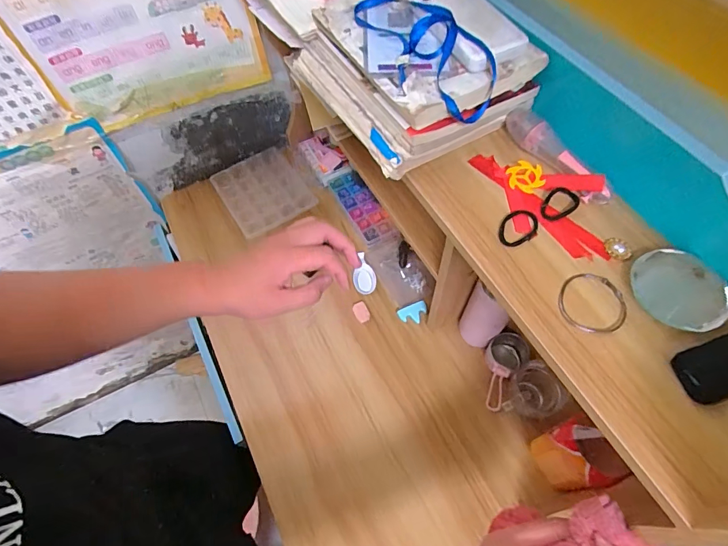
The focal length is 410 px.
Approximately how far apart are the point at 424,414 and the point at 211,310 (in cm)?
43.9

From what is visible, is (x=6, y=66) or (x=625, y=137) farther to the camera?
(x=6, y=66)

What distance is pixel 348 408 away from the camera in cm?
73.1

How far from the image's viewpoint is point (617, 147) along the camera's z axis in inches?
18.66

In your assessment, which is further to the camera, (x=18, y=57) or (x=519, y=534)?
(x=18, y=57)

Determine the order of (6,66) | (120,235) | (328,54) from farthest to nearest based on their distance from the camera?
(120,235) > (6,66) > (328,54)

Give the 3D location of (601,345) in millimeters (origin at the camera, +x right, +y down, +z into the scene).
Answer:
(199, 61, 345)

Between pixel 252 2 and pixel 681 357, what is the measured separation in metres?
0.679

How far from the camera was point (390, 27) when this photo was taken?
0.471m

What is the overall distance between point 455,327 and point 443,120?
0.418 m

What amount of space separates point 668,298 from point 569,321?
0.083 meters

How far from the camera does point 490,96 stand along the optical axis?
1.381ft

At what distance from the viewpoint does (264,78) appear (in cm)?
82.8

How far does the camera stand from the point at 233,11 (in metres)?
0.711

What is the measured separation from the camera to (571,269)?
382 mm

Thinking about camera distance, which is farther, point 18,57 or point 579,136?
point 18,57

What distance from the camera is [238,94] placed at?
32.67 inches

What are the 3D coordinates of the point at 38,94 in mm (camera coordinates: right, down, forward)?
(-520, -285, 658)

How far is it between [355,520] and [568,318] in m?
0.477

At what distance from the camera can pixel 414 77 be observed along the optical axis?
1.360 ft

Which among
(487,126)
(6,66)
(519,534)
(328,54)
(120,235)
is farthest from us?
(120,235)

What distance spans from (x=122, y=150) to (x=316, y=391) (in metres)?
0.599

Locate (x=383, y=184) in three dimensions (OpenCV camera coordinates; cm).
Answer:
(3.6, -16.5, 76.5)
